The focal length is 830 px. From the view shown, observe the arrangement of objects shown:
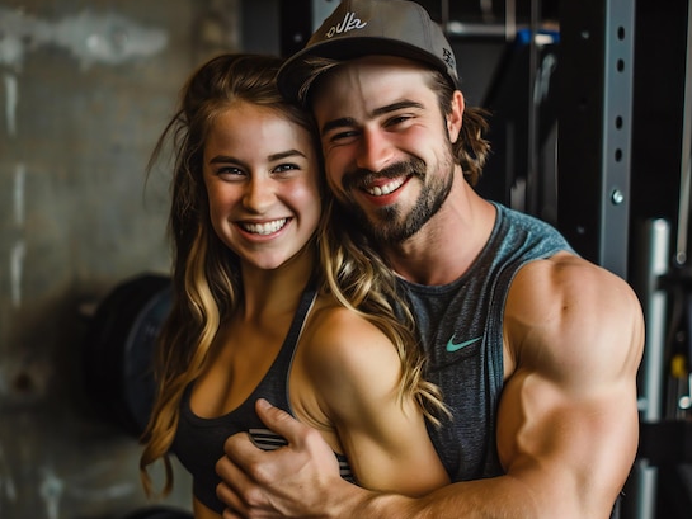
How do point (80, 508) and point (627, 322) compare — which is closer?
point (627, 322)

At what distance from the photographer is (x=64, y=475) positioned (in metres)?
2.70

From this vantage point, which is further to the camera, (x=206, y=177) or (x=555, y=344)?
(x=206, y=177)

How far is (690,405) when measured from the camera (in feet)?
6.44

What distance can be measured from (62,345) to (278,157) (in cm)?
164

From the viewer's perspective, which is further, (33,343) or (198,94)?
(33,343)

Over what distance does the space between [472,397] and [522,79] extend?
0.86 meters

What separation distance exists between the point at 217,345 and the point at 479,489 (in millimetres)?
570

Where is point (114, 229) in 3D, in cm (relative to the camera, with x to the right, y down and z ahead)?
(-75, -10, 270)

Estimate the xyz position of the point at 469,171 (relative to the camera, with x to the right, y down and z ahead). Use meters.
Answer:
(0.21, -0.15, 1.40)

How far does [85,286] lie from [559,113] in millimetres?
1741

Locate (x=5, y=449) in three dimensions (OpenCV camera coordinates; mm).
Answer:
(-1059, 593, 2592)

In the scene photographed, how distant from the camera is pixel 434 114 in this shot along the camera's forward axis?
125 cm

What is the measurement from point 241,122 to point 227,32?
1.62m

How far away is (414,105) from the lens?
123cm

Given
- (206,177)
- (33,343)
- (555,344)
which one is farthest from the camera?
(33,343)

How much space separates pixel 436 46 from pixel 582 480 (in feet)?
2.16

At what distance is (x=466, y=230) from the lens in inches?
51.9

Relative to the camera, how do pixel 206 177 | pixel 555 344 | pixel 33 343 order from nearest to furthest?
pixel 555 344 → pixel 206 177 → pixel 33 343

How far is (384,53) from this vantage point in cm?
122

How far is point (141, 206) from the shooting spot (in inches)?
108

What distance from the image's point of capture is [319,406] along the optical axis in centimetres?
130

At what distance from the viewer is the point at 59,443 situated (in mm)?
2681
